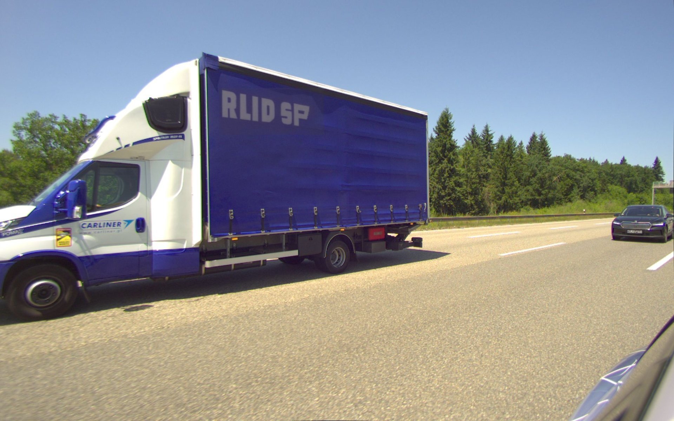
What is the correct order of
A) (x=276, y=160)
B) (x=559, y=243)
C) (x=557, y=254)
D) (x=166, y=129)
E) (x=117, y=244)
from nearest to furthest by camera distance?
(x=117, y=244), (x=166, y=129), (x=276, y=160), (x=557, y=254), (x=559, y=243)

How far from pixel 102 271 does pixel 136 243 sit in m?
0.56

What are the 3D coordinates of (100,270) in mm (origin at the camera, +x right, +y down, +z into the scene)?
(-3302, 876, 4965)

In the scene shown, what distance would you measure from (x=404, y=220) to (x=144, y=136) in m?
6.10

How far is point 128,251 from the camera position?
17.0 ft

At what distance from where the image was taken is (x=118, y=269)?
5.10m

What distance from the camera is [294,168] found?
6787 millimetres

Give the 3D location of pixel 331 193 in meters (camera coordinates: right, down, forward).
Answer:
(-0.02, -0.26, 7.42)

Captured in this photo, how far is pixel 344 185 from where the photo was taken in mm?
7669

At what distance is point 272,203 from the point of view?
6456mm

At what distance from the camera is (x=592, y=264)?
8961mm

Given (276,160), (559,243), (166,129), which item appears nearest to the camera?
(166,129)

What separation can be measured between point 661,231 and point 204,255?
18424mm

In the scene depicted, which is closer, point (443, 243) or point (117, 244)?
point (117, 244)

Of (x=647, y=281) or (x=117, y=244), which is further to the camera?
(x=647, y=281)

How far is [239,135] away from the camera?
6048 millimetres

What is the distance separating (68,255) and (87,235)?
0.33m

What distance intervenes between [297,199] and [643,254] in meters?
11.3

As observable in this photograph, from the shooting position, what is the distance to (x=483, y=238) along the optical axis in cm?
1620

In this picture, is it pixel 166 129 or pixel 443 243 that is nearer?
pixel 166 129

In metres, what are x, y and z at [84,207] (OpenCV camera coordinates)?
(-3.53, 0.02, 4.97)

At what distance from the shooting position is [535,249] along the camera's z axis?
1216 centimetres

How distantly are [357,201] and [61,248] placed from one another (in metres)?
5.35
